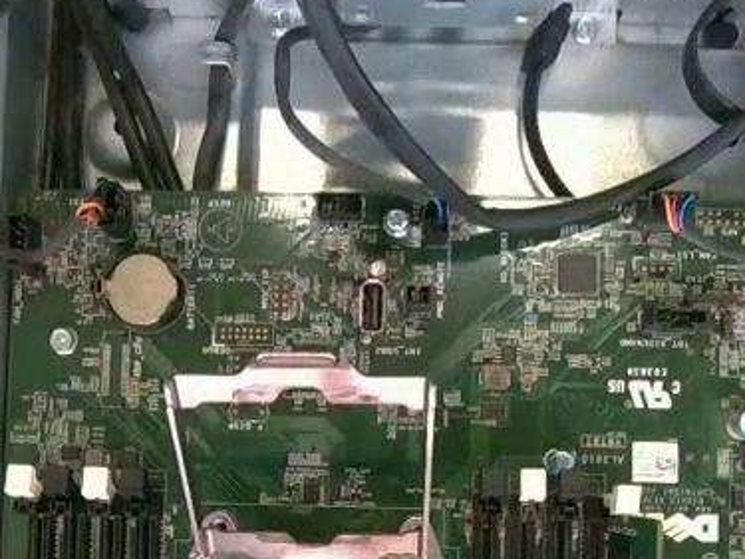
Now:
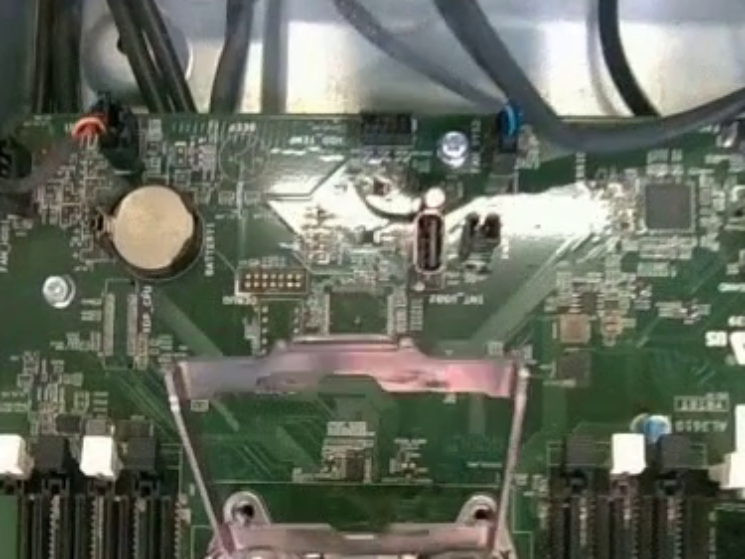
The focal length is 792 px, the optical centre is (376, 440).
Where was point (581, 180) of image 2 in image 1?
[504, 250]
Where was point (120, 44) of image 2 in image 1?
[116, 127]
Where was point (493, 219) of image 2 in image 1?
[427, 288]
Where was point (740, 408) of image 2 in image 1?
[635, 445]
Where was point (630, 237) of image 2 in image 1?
[545, 300]
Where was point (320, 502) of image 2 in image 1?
[282, 521]
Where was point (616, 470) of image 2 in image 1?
[524, 498]
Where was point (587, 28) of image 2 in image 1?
[515, 117]
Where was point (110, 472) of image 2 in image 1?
[105, 496]
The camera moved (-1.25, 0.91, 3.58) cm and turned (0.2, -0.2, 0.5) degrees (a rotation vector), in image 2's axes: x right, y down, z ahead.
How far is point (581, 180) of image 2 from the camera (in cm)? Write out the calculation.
Same point in image 1: (504, 250)
Lens distortion: small
Without the rotation = (504, 250) rotated by (-0.2, 0.2, -0.5) degrees = (505, 252)
Parallax in x = 505 - 581 = -76 px
Pixels from centre = 505 - 376 = 129 px
Depth = (focal length × move right - pixels from centre × move ahead) / parallax = (792 × (-1.25) - 129 × 3.58) / (-76) = (-990 - 461.82) / (-76) = -1451.82 / (-76) = 19.1 cm
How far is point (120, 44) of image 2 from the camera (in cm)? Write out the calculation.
Same point in image 1: (116, 127)
Lens distortion: small
Without the rotation = (116, 127) rotated by (-0.2, 0.2, -0.5) degrees = (117, 133)
Parallax in y = 133 - 44 = 89 px
Pixels from centre = 133 - 440 = -307 px
Depth = (focal length × move down - pixels from centre × move ahead) / parallax = (792 × 0.91 - (-307) × 3.58) / 89 = (720.72 - (-1099.06)) / 89 = 1819.78 / 89 = 20.4 cm
